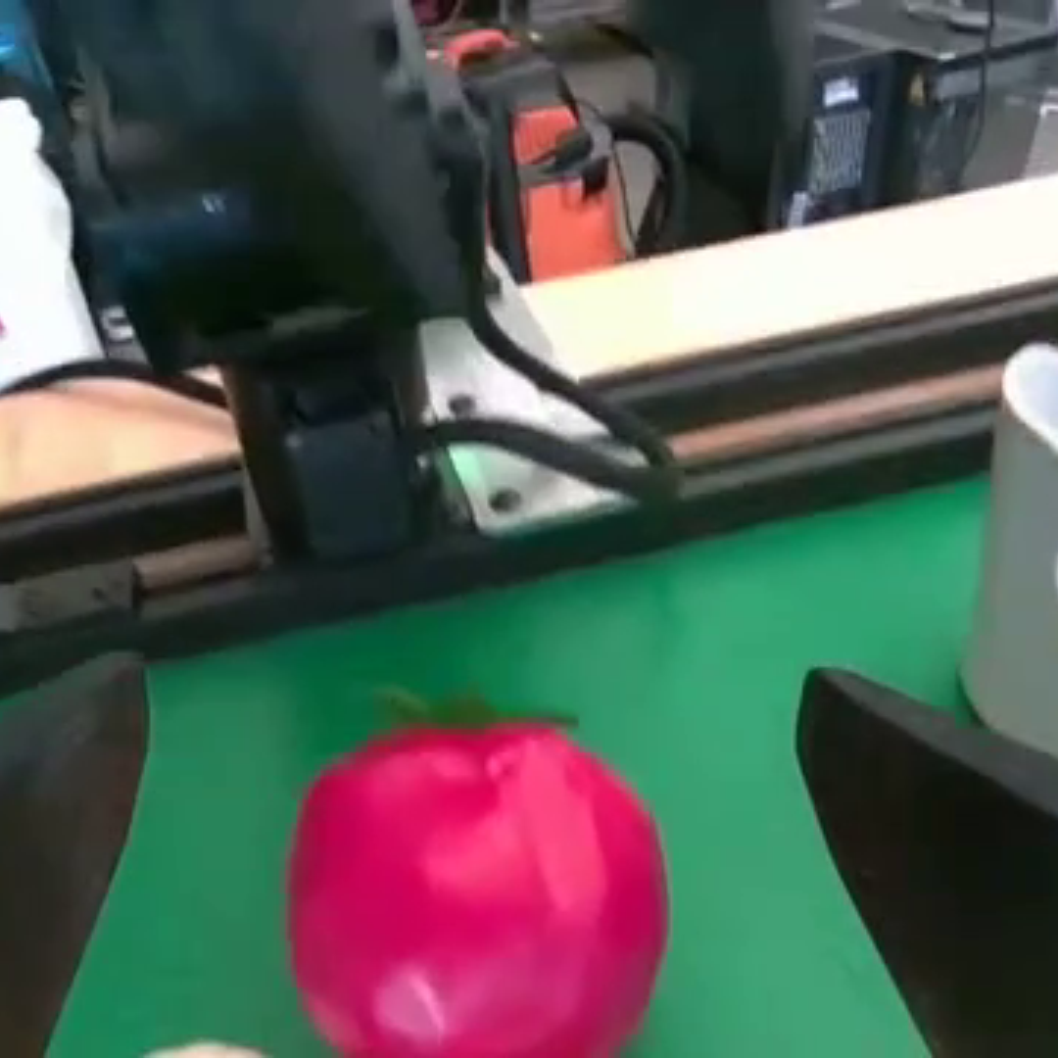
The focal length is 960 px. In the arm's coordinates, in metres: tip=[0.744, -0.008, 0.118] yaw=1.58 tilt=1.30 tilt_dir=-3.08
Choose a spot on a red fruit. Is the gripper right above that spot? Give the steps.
Red fruit: pixel (480, 886)
Going straight down, the gripper lands at: (536, 956)
Error right in the picture ≈ -0.007 m
Error up in the picture ≈ 0.007 m
Picture right, in the arm's axes = (cos(yaw), sin(yaw)) = (cos(1.58), sin(1.58)) = (-0.009, 1.000)
Picture up, in the arm's axes = (-sin(yaw), cos(yaw)) = (-1.000, -0.009)
Move = error right × picture right + error up × picture up = -0.007 × (-0.009, 1.000) + 0.007 × (-1.000, -0.009) = (-0.007, -0.007) m
New position = tip + move = (0.744, -0.008) + (-0.007, -0.007) = (0.737, -0.015) m
Length of the move = √((-0.007)² + (-0.007)²) = 0.010 m
Lined up (within 0.02 m)? 0.010 < 0.02, so yes
